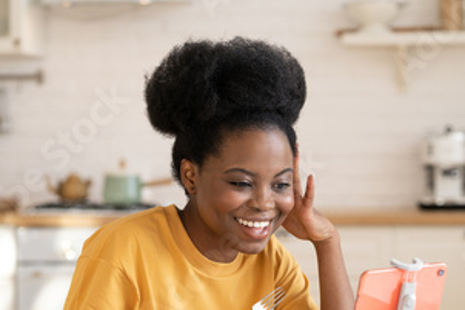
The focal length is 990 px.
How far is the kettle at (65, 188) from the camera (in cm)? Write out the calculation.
Opposite edges: (46, 182), (91, 182)
Physical span ≈ 19.0 cm
Span in the image = 91 - 46 = 45 px
Distance from the camera = focal length * physical span / span in the image = 990 * 19.0 / 45 = 418.0 cm
